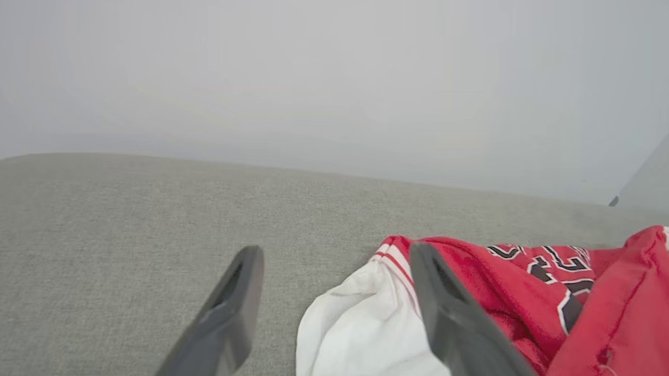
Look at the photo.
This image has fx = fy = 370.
(1) Of the spot at pixel (490,352) and the spot at pixel (534,53), which is a longer way from the camera? Use a full sentence.
Solution: Checking the spot at pixel (490,352) against the spot at pixel (534,53), the farther from the camera turns out to be the spot at pixel (534,53).
